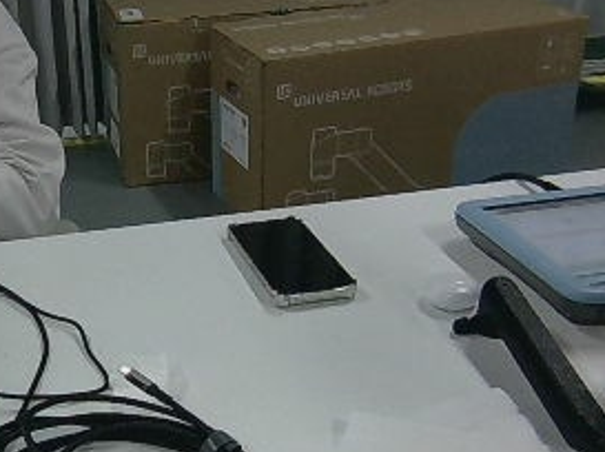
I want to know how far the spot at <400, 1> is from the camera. 2.95 m.
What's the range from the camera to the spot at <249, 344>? 0.85 m.
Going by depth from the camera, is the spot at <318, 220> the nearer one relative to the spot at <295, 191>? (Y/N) Y.
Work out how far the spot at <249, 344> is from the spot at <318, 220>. 0.25 m.
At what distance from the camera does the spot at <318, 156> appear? 2.60 m.
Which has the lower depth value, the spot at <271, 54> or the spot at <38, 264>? The spot at <38, 264>.
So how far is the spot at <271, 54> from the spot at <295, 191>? 0.35 m.
